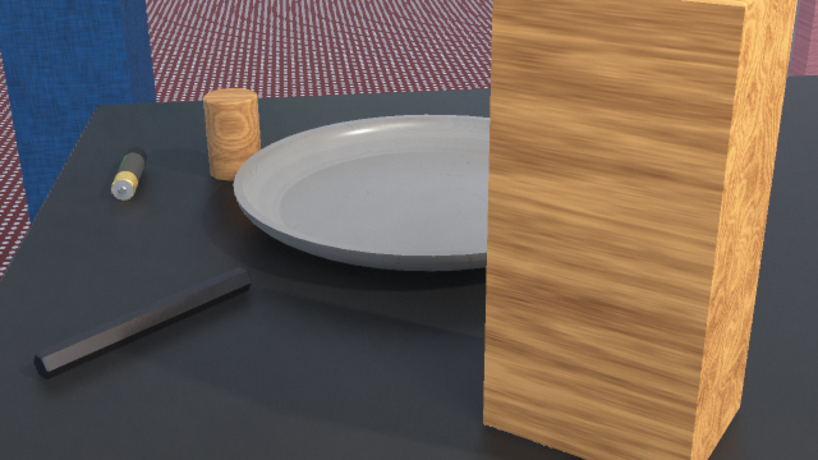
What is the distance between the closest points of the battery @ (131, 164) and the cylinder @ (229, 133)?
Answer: 1.2 in.
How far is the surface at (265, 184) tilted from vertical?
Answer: 55°.
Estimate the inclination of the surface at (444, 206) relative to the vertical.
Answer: 90°.
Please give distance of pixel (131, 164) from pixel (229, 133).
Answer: 1.9 in.
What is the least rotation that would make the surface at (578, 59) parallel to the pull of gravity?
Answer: 0°.
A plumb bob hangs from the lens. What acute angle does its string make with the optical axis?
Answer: 66°.
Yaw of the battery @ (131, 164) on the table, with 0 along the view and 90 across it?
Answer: 6°.
